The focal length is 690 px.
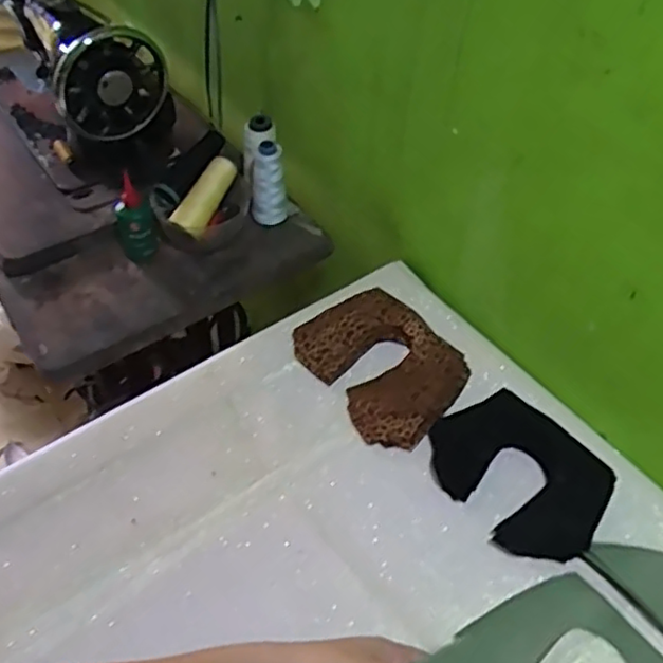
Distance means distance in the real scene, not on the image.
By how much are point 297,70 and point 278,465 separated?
0.499 meters

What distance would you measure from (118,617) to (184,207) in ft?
1.514

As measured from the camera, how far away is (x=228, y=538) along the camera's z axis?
622mm

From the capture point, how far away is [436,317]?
78.1 centimetres

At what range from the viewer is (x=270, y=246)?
879 mm

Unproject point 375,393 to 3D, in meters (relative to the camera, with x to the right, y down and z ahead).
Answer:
(0.044, 0.062, 0.708)

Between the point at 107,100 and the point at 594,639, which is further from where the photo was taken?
the point at 107,100

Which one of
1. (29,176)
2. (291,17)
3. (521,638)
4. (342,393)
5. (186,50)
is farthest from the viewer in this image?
(186,50)

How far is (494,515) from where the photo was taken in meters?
0.639

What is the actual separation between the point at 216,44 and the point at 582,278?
591mm

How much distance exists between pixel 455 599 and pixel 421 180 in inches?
16.71

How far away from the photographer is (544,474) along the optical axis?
651mm

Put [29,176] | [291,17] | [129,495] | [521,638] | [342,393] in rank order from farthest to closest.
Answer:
[29,176] → [291,17] → [342,393] → [129,495] → [521,638]

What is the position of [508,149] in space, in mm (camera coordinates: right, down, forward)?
(158, -165, 623)

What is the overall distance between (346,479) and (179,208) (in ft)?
1.259

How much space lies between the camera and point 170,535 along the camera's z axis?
62.0cm

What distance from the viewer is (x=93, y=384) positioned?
1.088m

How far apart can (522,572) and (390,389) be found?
205mm

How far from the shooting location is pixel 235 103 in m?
0.988

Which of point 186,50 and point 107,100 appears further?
point 186,50

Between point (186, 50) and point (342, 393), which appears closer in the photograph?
point (342, 393)

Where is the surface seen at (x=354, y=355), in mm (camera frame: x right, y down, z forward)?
(23, 25, 740)

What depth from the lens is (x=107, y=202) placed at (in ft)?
2.840
